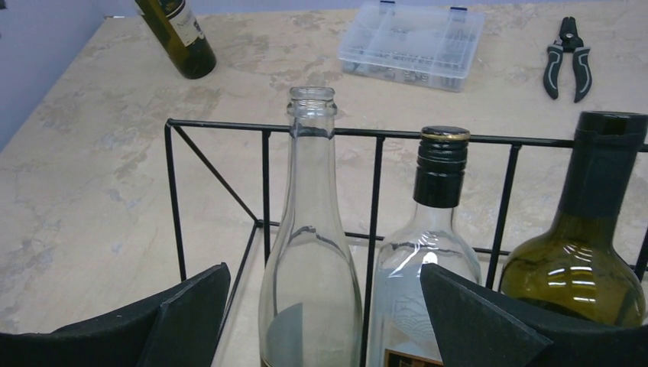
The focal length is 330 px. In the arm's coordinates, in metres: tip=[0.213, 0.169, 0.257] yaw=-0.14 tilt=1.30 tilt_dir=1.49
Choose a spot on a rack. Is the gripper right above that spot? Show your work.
Rack: pixel (381, 135)
Spot straight below the gripper: (356, 320)
Offset right in the image: about 0.032 m
Offset up in the image: about 0.101 m
Image right, in the arm's axes = (cos(yaw), sin(yaw)) = (cos(-0.14), sin(-0.14)) = (0.990, -0.140)
Image up, in the arm's axes = (-sin(yaw), cos(yaw)) = (0.140, 0.990)
Move = offset right * image right + offset up * image up = 0.032 * (0.990, -0.140) + 0.101 * (0.140, 0.990) = (0.046, 0.096) m
Goal = tip + move = (0.213, 0.169) + (0.046, 0.096) = (0.259, 0.265) m
Distance to move = sqrt(0.046^2 + 0.096^2) = 0.106 m
Lined up (within 0.02 m)? 0.106 >= 0.02, so no
